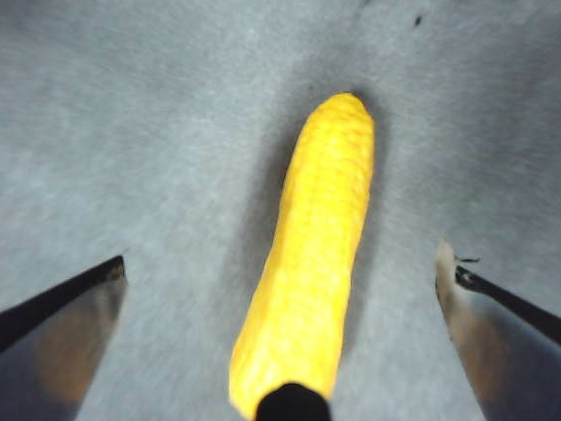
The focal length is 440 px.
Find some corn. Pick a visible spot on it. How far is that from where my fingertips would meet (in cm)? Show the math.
Where the fingertips would meet: at (285, 268), depth ≈ 13.4 cm
Corn: at (317, 262), depth ≈ 16.6 cm
Ahead = object depth − fingertip depth = 16.6 − 13.4 = 3.2 cm
Right of the fingertips ≈ 1.2 cm
Down from the fingertips ≈ 0.4 cm
Total distance = √(ahead² + right² + down²) = √(3.2² + 1.2² + 0.4²) = 3.4 cm
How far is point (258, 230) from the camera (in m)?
0.21
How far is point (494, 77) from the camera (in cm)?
20.0
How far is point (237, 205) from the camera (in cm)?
20.7
